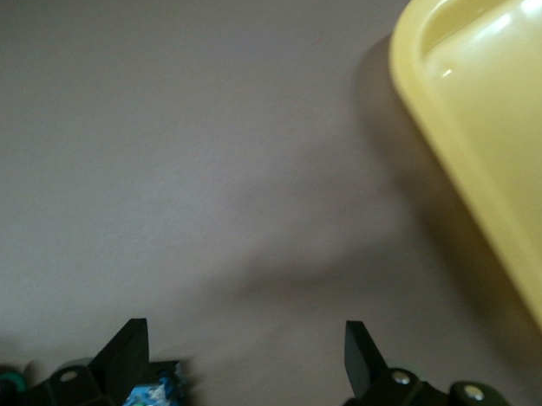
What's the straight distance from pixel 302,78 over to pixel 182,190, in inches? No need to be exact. They're about 4 in apart.
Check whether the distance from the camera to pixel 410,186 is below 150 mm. no
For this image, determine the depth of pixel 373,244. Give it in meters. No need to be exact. Depth: 0.21 m.
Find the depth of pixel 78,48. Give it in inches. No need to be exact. Pixel 78,48 sits about 9 in away.
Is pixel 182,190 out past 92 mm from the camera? yes
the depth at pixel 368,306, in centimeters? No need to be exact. Roughly 21 cm from the viewpoint.
